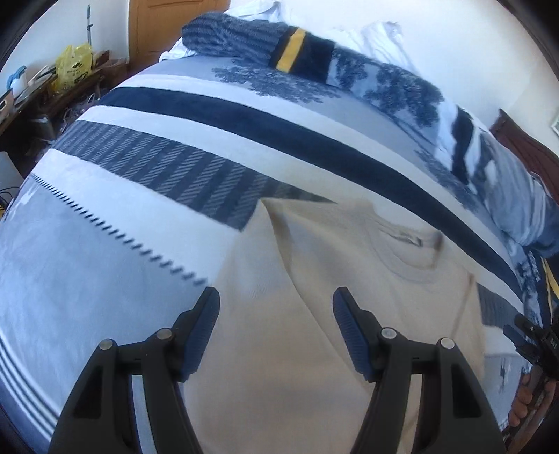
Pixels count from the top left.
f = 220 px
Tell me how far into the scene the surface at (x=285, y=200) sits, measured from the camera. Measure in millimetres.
Somewhere near 250 mm.
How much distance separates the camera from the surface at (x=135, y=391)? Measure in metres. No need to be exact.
Approximately 0.13 m.
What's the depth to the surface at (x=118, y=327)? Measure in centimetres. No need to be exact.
I'd estimate 15 cm.
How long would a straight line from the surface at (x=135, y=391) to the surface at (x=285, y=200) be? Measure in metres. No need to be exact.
About 0.27 m, straight-line.
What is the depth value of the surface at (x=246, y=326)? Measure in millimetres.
About 189 mm.
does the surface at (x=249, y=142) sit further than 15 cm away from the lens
yep
